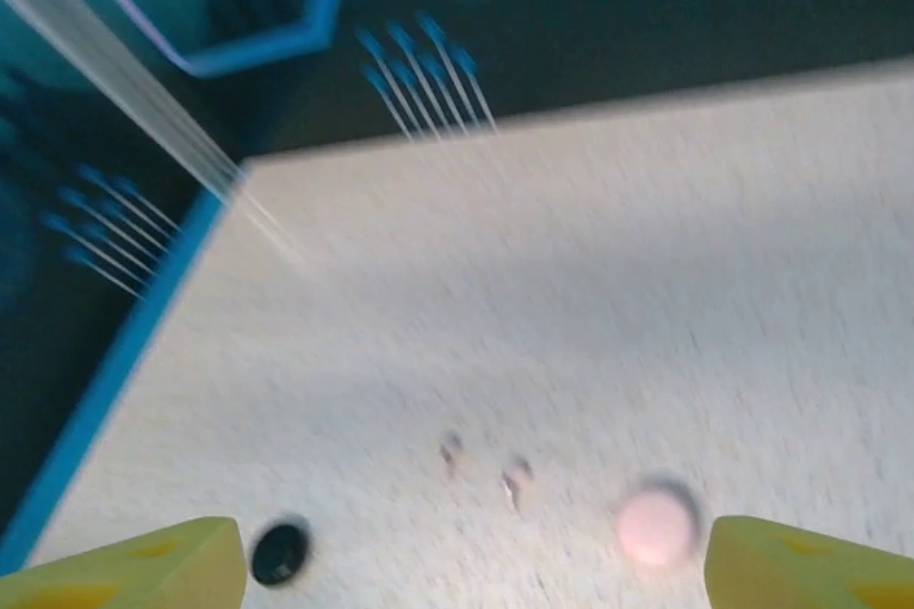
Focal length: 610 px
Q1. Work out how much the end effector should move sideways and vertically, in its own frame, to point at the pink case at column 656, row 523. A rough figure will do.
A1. It's 0.11 m right and 0.20 m down.

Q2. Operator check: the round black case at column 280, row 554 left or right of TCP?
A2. I'm going with left.

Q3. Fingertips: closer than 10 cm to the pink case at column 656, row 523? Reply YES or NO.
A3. NO

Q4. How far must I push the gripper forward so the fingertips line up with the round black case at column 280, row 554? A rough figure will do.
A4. 0.27 m or so.

